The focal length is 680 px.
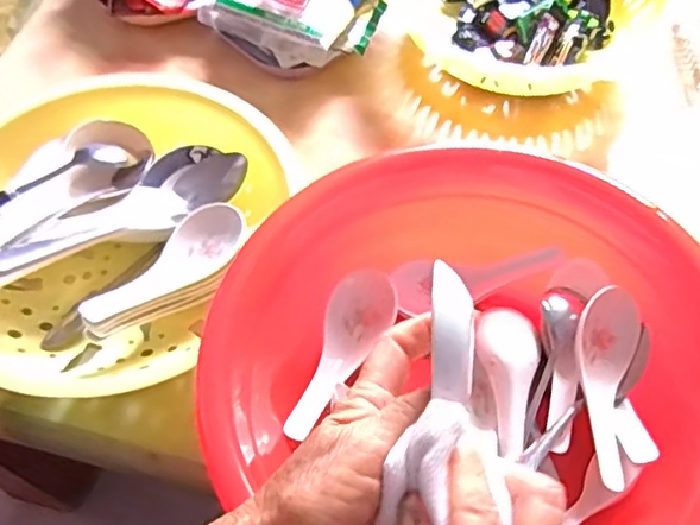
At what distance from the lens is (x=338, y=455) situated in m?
0.271

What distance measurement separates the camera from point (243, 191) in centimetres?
51.7

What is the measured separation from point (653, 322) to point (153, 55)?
48.0cm

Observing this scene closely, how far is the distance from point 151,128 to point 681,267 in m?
0.390

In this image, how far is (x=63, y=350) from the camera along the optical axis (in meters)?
0.464

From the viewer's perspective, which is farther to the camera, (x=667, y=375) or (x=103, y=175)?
(x=103, y=175)

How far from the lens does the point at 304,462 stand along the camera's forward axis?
0.897ft

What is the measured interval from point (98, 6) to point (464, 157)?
39.9 centimetres

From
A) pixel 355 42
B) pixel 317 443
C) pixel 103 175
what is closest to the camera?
pixel 317 443

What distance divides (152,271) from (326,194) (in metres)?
0.132

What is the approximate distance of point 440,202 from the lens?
45.6 cm

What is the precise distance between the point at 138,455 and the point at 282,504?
0.213 metres

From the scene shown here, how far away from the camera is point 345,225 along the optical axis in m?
0.448

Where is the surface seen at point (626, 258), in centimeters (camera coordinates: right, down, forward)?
(17.7, -0.2, 43.0)

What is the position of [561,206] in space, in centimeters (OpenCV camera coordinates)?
(13.8, -3.6, 44.3)

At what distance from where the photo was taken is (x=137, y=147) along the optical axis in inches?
21.06

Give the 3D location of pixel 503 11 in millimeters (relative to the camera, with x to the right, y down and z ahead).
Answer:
(134, -215, 611)

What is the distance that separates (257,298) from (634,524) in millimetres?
254

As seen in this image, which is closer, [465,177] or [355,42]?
[465,177]

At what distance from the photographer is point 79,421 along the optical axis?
0.447 metres

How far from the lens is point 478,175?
44.7 cm

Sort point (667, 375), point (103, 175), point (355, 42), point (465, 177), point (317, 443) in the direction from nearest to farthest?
point (317, 443)
point (667, 375)
point (465, 177)
point (103, 175)
point (355, 42)

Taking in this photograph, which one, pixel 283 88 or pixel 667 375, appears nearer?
pixel 667 375
